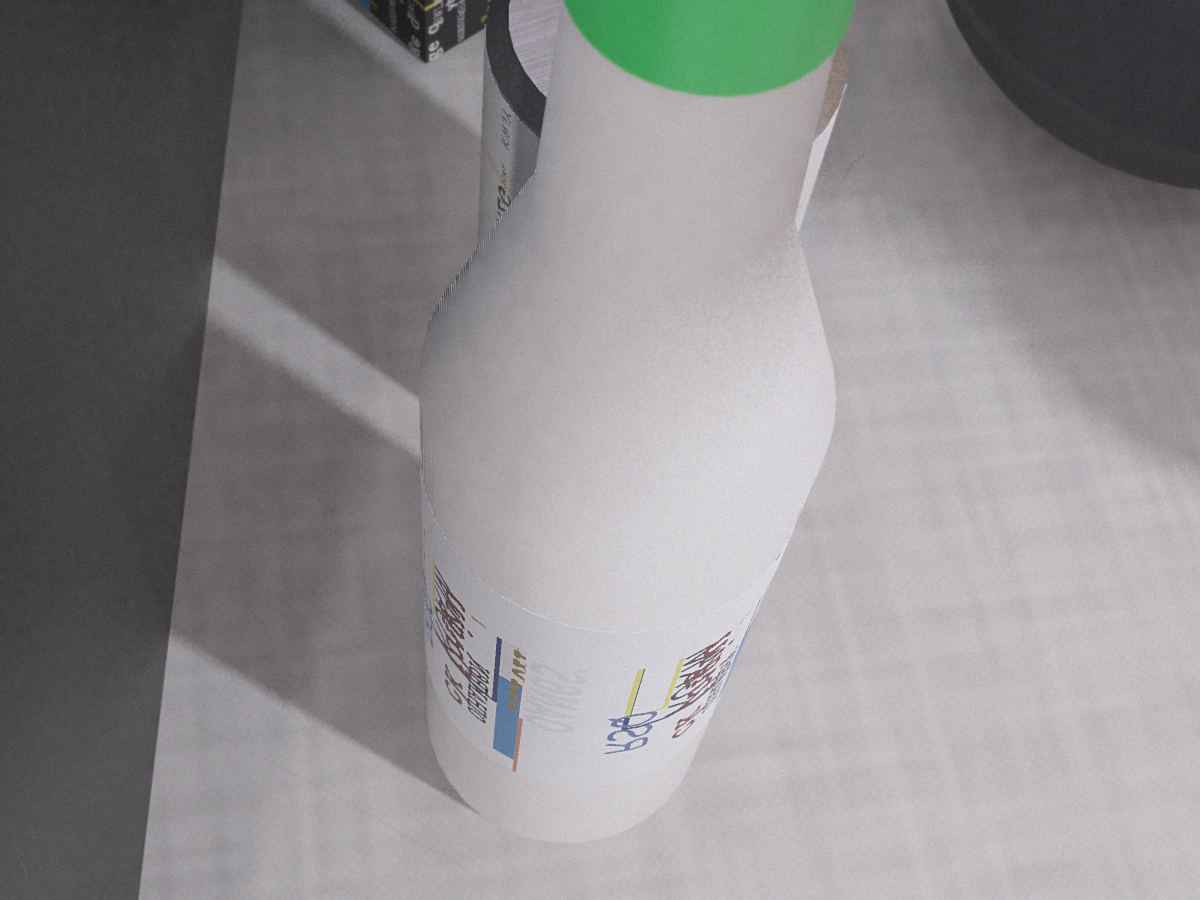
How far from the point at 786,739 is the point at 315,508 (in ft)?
0.390

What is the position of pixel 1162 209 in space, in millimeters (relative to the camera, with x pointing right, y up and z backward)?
(153, 65, -432)

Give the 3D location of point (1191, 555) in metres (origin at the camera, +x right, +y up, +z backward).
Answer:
(0.141, -0.025, -0.380)

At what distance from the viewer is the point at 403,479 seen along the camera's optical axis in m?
0.372

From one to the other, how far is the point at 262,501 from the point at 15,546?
0.141 meters

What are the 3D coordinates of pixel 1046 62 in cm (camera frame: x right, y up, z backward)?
(12.6, 10.9, -44.9)

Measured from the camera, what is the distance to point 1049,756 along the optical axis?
0.352 m

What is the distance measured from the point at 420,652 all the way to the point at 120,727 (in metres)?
0.073

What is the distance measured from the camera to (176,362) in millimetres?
348

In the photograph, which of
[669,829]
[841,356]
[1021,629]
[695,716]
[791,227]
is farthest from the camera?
[841,356]

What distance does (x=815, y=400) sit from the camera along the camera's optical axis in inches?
8.48

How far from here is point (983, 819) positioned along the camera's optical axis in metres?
0.344

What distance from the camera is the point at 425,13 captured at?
416 millimetres

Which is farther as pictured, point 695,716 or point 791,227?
point 695,716

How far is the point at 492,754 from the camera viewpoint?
11.70 inches

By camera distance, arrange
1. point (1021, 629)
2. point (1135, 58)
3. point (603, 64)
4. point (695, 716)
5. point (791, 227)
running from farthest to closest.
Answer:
point (1135, 58)
point (1021, 629)
point (695, 716)
point (791, 227)
point (603, 64)

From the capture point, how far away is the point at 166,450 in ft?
1.110

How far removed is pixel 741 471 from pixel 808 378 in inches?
0.61

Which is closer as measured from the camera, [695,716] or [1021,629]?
[695,716]

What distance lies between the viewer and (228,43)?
0.412 meters

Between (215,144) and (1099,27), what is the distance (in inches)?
9.89

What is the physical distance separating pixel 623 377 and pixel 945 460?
0.211 meters
